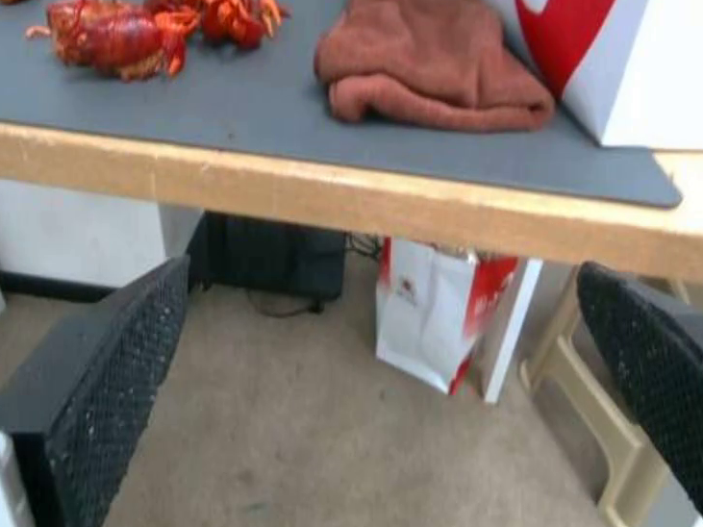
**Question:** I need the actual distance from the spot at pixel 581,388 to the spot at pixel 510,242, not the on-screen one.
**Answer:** Approximately 97.1 centimeters.

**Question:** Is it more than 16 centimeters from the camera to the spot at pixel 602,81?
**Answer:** Yes.

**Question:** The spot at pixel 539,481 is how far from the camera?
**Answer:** Approximately 106.3 centimeters.

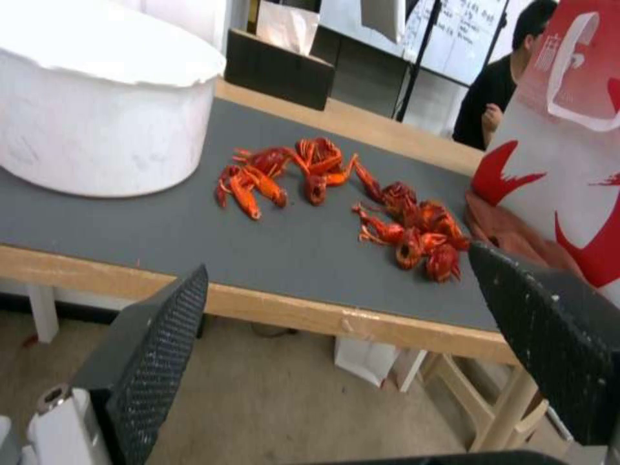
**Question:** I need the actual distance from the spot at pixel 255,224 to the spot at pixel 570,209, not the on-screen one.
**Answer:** Approximately 44.5 centimeters.

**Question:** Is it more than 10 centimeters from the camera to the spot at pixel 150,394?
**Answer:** No.

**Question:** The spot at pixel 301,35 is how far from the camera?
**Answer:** Approximately 70.3 centimeters.

